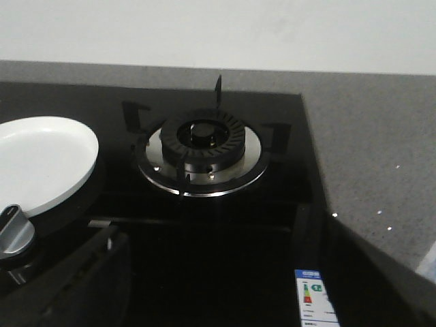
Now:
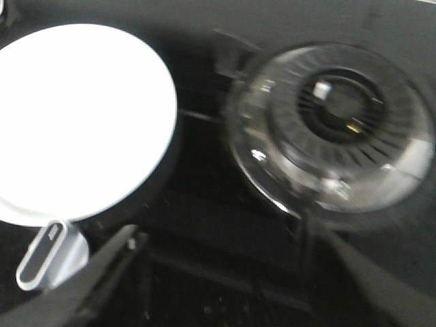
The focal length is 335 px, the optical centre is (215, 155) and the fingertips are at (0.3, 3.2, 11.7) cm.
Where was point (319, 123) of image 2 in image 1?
[191, 143]
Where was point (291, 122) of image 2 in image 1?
[173, 142]
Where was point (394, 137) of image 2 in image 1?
[233, 142]
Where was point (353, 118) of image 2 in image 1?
[209, 137]
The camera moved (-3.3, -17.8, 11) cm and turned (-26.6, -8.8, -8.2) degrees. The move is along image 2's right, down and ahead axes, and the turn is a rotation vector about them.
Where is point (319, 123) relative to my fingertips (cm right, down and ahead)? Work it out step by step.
Match in image 1: (191, 143)
Lens distortion: small
Without the rotation = (191, 143) rotated by (26.6, 8.8, 8.2) degrees = (258, -28)
Shift in y = -28 − 123 = -151 px
Pixels from centre = -28 − 155 = -183 px
Depth = (focal length × move down − pixels from centre × move ahead) ÷ shift = (335 × (-17.8) − (-183) × 11) ÷ (-151) = (-5963 − (-2013)) ÷ (-151) = -3950 ÷ (-151) = 26.2 cm
Right of the camera = (x − centre x) × depth ÷ focal length = (319 − 215) × 26.2 ÷ 335 = 8.1 cm
Down from the camera = (y − centre y) × depth ÷ focal length = (123 − 155) × 26.2 ÷ 335 = -2.5 cm
From the fingertips = (right, down, depth) − fingertips = (8.1, -2.5, 26.2) − (0.3, 3.2, 11.7) = (7.8, -5.7, 14.5) cm
Is that point where the fingertips would close? no
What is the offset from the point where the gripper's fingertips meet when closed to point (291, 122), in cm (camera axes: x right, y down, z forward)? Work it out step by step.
Match in image 1: (173, 142)
Lens distortion: small
Without the rotation = (173, 142) rotated by (26.6, 8.8, 8.2) degrees = (238, -31)
Shift in y = -31 − 122 = -153 px
Pixels from centre = -31 − 155 = -186 px
Depth = (focal length × move down − pixels from centre × move ahead) ÷ shift = (335 × (-17.8) − (-186) × 11) ÷ (-153) = (-5963 − (-2046)) ÷ (-153) = -3917 ÷ (-153) = 25.6 cm
Right of the camera = (x − centre x) × depth ÷ focal length = (291 − 215) × 25.6 ÷ 335 = 5.8 cm
Down from the camera = (y − centre y) × depth ÷ focal length = (122 − 155) × 25.6 ÷ 335 = -2.5 cm
From the fingertips = (right, down, depth) − fingertips = (5.8, -2.5, 25.6) − (0.3, 3.2, 11.7) = (5.5, -5.7, 13.9) cm
Is that point where the fingertips would close? no
